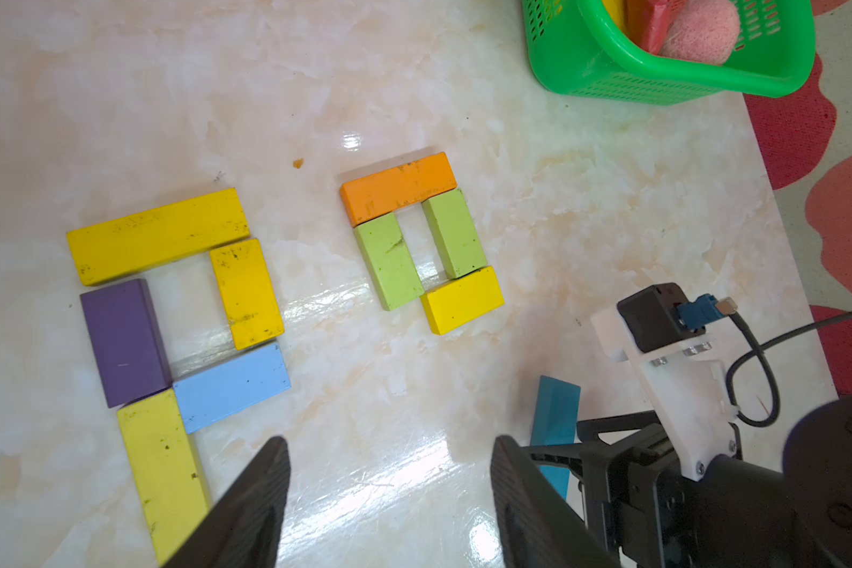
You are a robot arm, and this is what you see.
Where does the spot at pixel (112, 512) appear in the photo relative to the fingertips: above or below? Below
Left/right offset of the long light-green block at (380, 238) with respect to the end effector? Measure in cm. Left 1.0 cm
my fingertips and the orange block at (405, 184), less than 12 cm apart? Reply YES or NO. NO
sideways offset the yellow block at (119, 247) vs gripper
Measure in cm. Left 15.5 cm
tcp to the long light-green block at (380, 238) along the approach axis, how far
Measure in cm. 16.7 cm
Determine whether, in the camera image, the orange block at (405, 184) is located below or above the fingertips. Above
